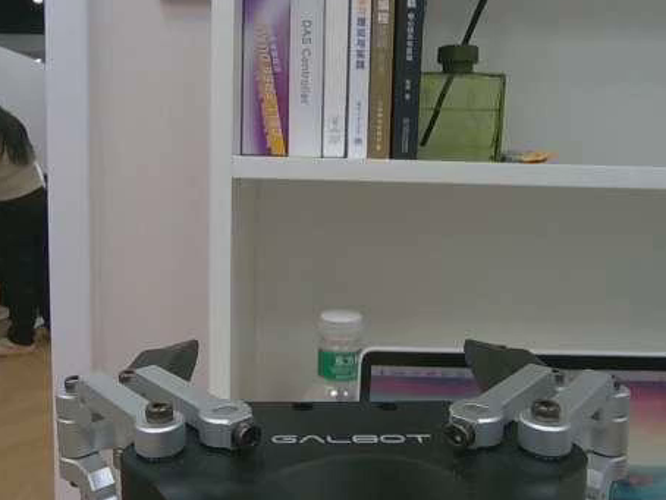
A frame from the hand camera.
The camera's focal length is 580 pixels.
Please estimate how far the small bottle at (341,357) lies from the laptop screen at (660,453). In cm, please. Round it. 25 centimetres
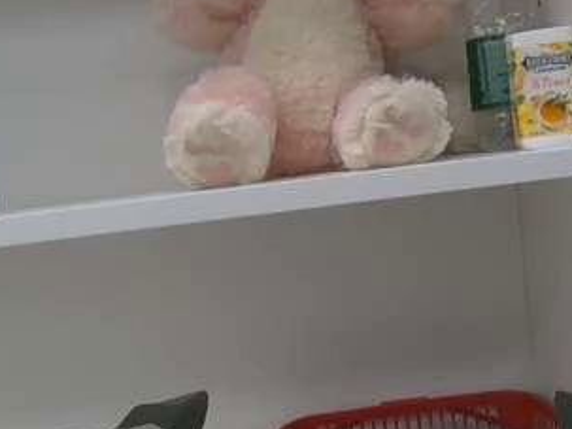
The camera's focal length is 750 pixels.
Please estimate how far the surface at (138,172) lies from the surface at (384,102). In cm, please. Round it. 30 centimetres
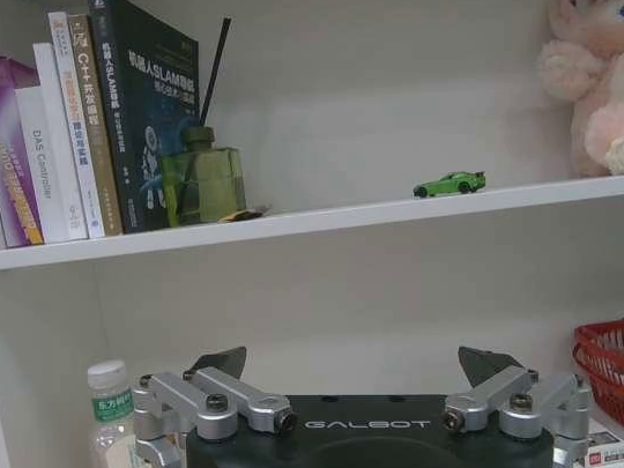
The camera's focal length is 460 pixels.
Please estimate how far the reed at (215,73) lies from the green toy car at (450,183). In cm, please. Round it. 32 centimetres
